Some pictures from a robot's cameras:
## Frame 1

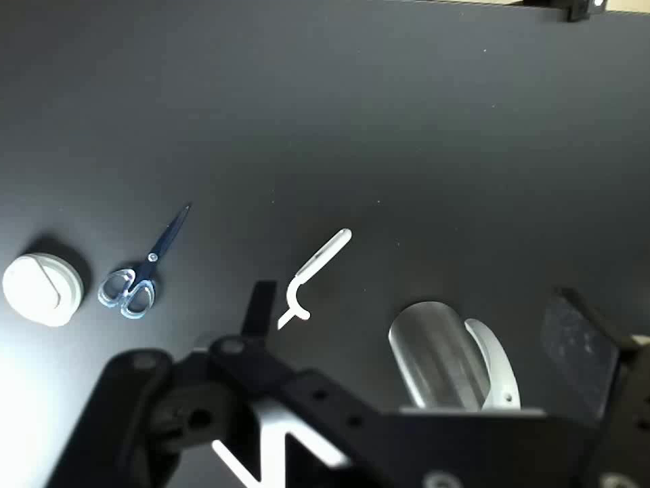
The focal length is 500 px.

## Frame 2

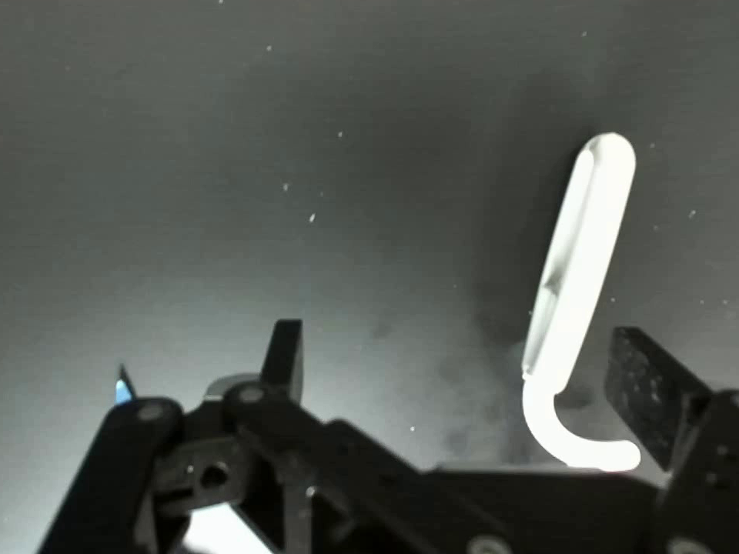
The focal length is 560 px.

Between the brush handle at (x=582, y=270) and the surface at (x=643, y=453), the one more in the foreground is the brush handle at (x=582, y=270).
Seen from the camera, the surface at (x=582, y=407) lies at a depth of 23 cm.
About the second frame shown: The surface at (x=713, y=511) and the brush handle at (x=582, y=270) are 10 cm apart.
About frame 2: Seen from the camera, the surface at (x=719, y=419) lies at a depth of 11 cm.
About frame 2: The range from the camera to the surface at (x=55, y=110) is 17 cm.
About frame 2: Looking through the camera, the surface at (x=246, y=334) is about 20 cm away.
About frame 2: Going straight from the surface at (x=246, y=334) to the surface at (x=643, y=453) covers 17 cm.
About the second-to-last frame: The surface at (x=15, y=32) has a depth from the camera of 49 cm.
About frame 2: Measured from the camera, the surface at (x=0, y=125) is 17 cm away.
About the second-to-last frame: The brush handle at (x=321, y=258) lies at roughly 58 cm from the camera.
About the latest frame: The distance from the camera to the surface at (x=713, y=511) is 8 cm.
